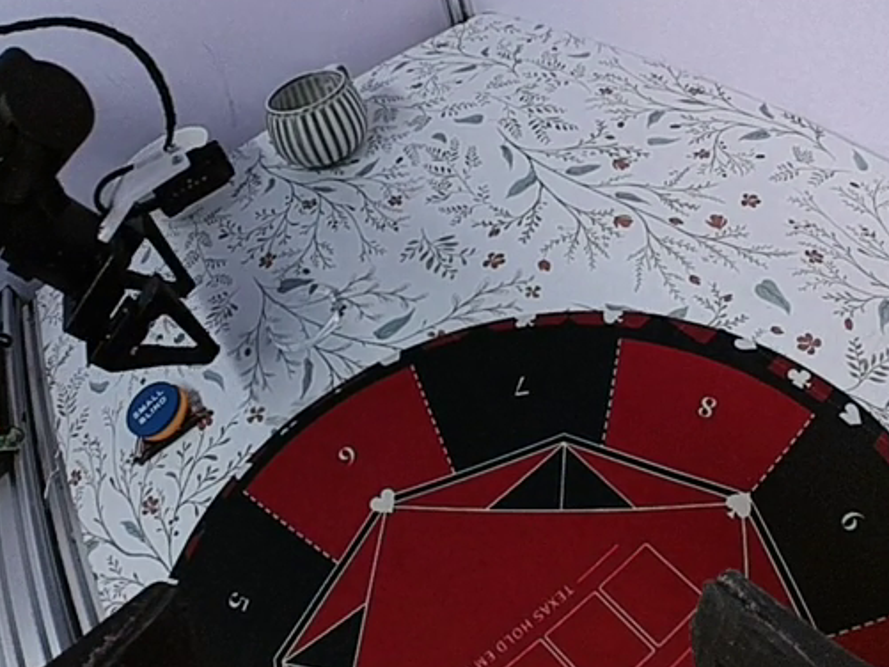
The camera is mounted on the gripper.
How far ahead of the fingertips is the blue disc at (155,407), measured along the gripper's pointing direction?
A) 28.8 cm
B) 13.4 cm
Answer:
A
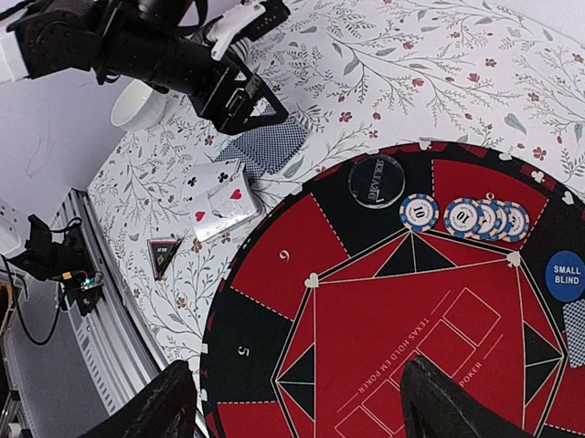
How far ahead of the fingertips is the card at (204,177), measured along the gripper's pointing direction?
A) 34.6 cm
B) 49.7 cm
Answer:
A
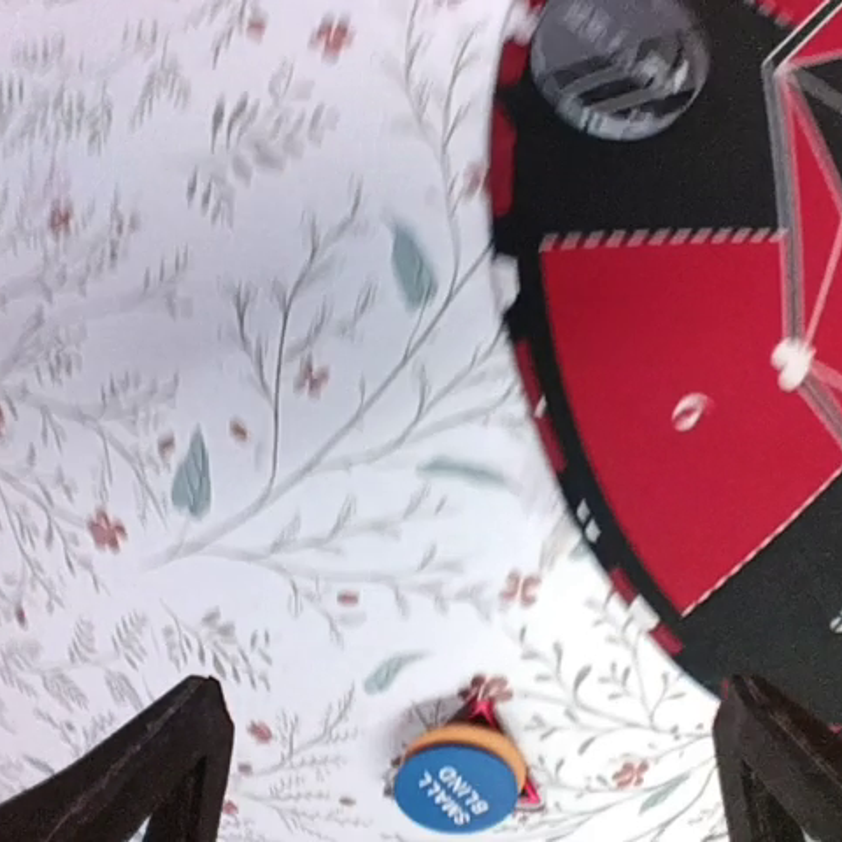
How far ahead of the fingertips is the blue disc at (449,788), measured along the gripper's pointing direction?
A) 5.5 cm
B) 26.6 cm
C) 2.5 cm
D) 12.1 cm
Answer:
A
